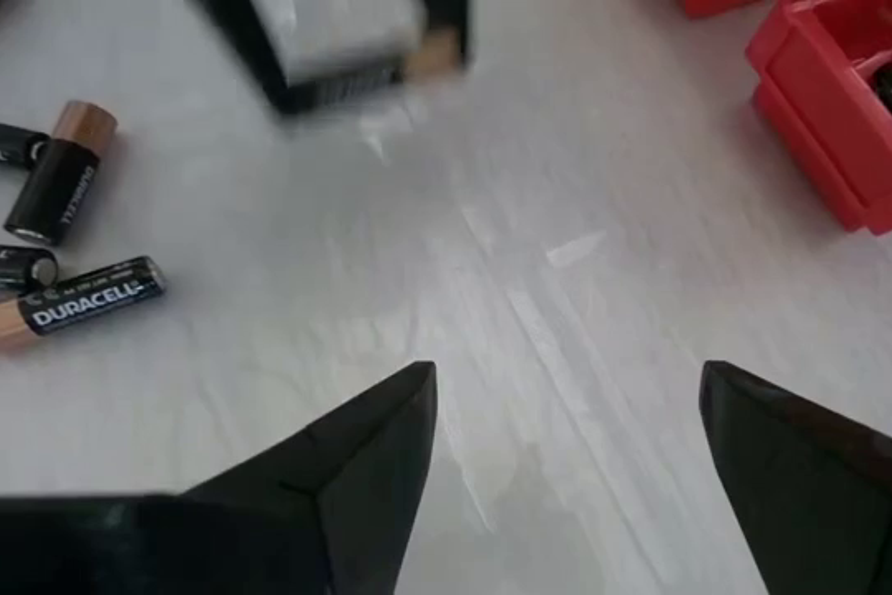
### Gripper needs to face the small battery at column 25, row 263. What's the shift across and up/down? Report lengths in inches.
left 6.3 and up 0.3

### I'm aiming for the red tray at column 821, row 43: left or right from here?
right

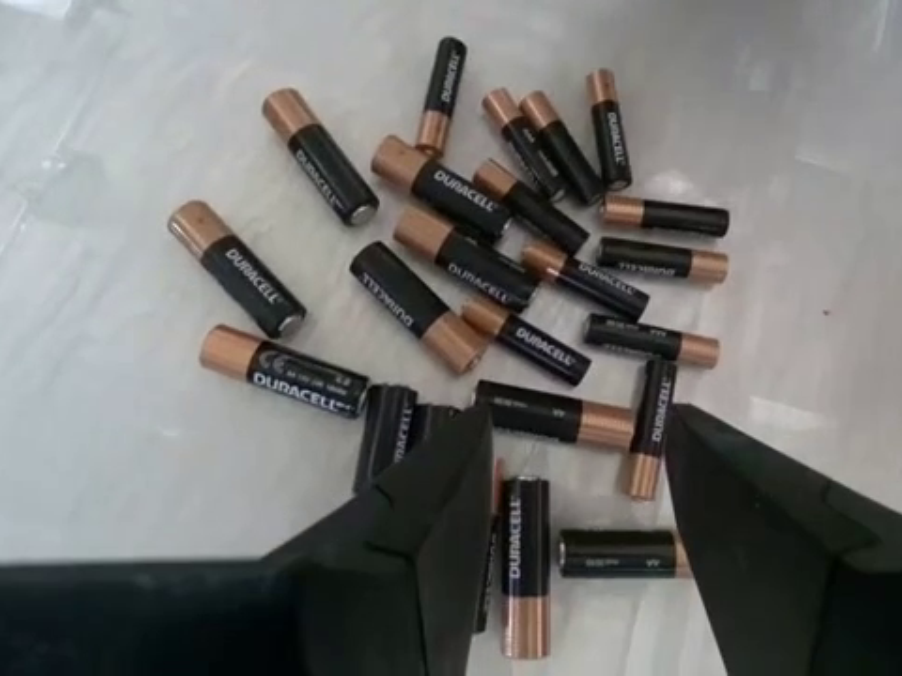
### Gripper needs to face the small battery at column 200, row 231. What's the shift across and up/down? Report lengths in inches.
left 4.2 and up 0.8

